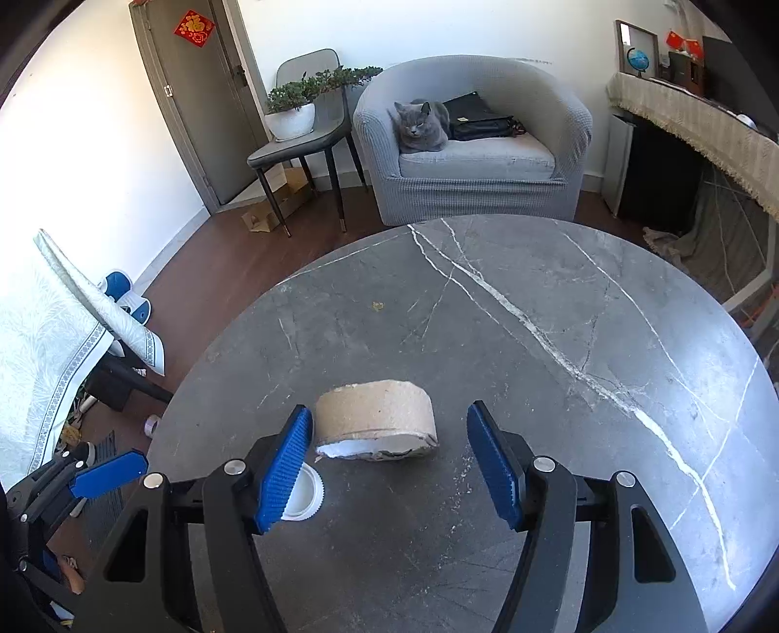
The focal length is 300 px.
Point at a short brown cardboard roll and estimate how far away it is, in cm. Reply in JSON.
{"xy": [375, 418], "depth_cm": 9.5}
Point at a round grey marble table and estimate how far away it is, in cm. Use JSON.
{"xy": [559, 351], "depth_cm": 14.7}
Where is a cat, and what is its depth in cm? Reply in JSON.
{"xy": [421, 127], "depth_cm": 69.2}
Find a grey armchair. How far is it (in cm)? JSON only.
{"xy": [476, 161], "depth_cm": 73.2}
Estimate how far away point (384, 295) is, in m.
0.198
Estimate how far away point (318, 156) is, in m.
1.405
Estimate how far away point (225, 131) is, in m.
1.717
